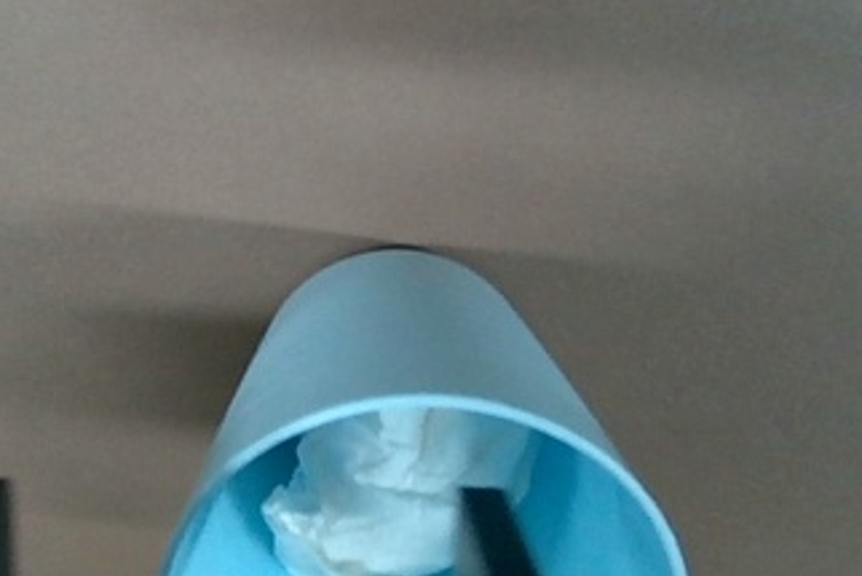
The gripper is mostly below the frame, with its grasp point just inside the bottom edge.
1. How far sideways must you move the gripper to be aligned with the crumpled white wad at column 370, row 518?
2.3 cm right
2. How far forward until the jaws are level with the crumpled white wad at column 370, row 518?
about 2.1 cm
